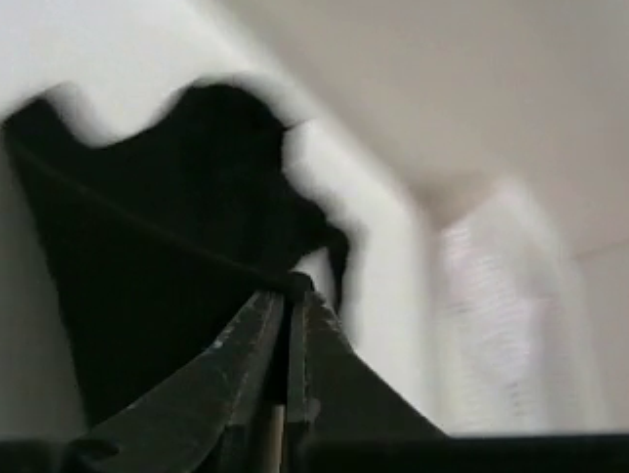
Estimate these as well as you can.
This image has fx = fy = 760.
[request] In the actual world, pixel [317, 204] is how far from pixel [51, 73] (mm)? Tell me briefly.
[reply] Straight-line distance, pixel [317, 204] to pixel [51, 73]: 279 millimetres.
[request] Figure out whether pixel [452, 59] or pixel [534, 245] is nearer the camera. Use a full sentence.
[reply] Of pixel [534, 245] and pixel [452, 59], the shallower in depth is pixel [452, 59].
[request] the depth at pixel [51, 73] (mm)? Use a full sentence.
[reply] Looking through the camera, pixel [51, 73] is about 479 millimetres away.
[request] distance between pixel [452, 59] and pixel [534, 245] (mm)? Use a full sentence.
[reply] Measured in 3D, the distance from pixel [452, 59] to pixel [534, 245] is 326 millimetres.
